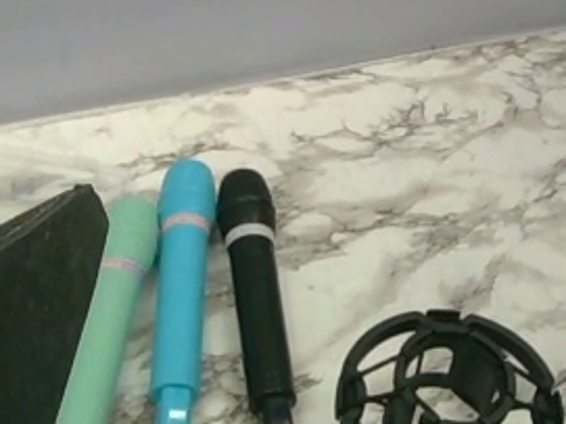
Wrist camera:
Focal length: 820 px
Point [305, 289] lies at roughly 63.8cm from the camera.
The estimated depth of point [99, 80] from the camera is 75.3cm.
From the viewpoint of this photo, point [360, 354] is 36.9cm away.
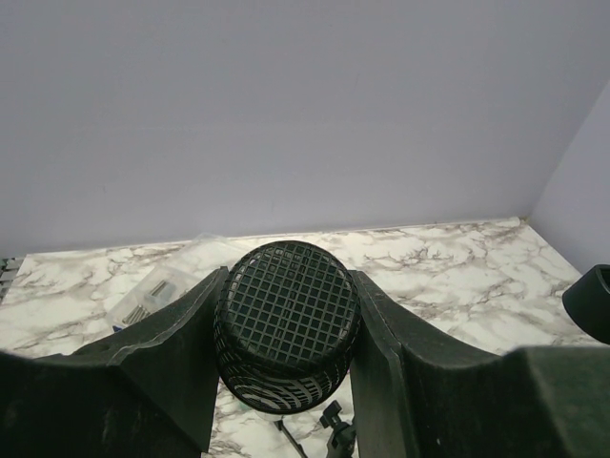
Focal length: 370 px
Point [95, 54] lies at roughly 52.5cm from the camera.
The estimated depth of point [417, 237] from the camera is 84.3cm.
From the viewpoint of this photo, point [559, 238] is 88.8cm away.
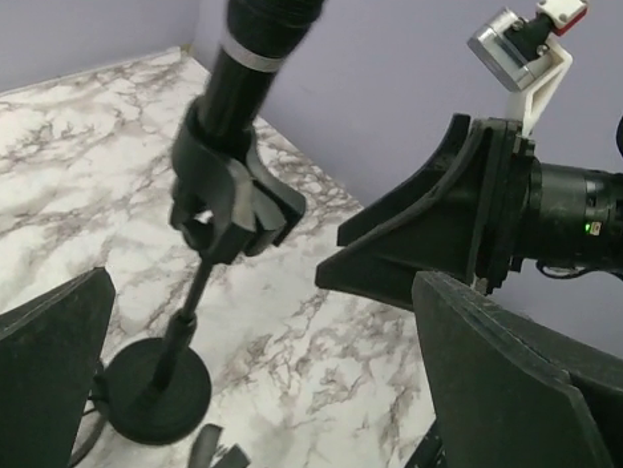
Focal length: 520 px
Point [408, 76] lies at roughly 74.6cm from the camera.
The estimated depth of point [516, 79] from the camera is 28.6cm.
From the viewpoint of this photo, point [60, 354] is 11.3cm away.
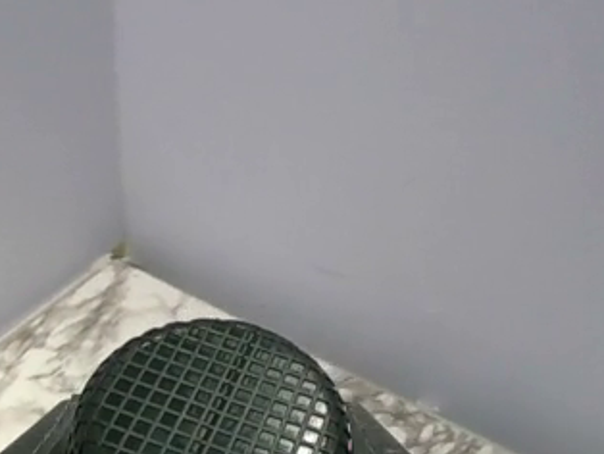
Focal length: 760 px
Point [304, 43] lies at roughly 64.2cm from the camera.
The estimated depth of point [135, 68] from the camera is 74.2cm.
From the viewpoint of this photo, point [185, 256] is 83.9cm away.
